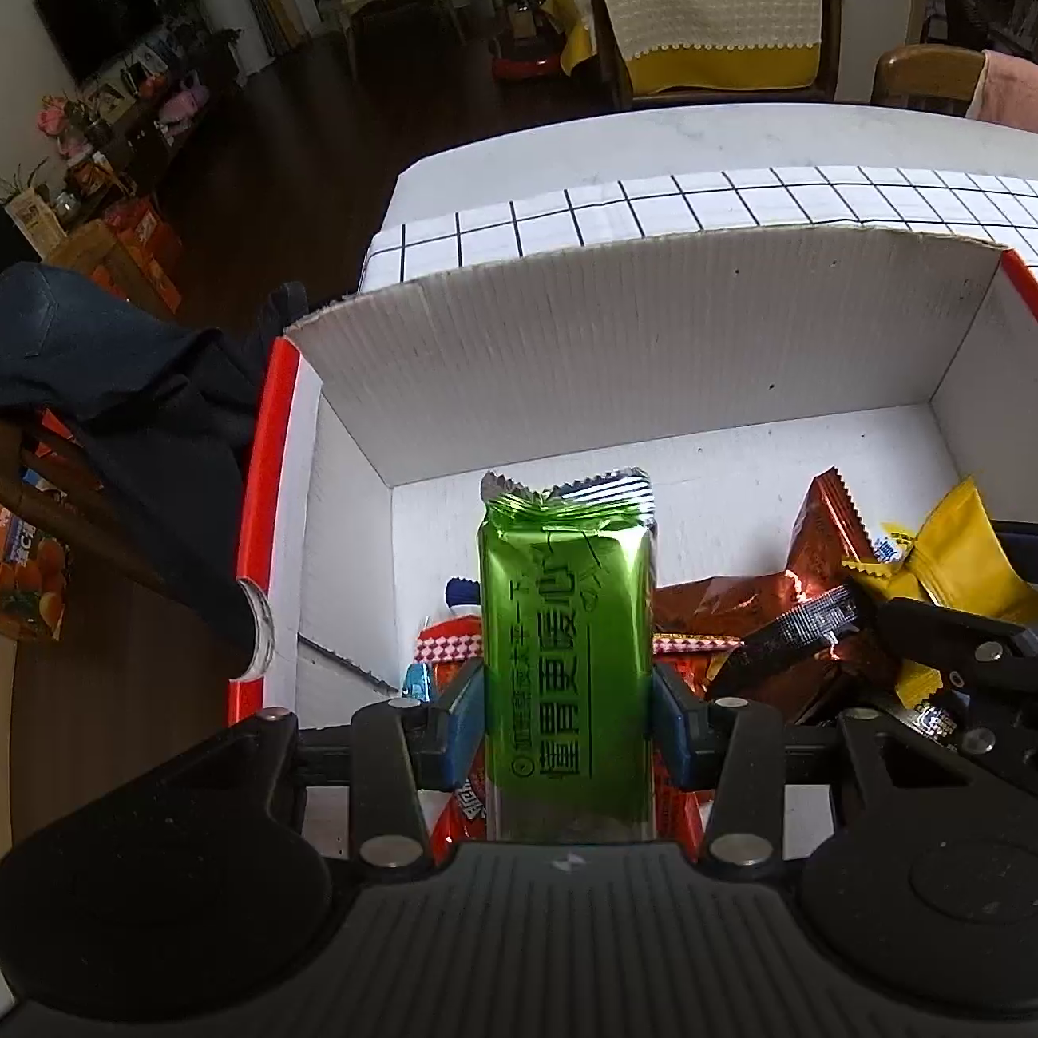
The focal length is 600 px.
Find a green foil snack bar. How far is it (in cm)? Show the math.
Position in the image: (570, 631)
Opposite edges: (483, 659), (650, 656)
Apparent size = √((650 - 483)² + (659 - 656)²) = 167 px
True size ≈ 3.8 cm
Distance = focal length × true size / apparent size = 600 × 3.8 / 167 = 13.7 cm
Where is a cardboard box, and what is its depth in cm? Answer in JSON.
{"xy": [654, 336], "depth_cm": 21.6}
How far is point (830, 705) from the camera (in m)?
0.170
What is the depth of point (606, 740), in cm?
12.9
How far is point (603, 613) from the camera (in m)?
0.134
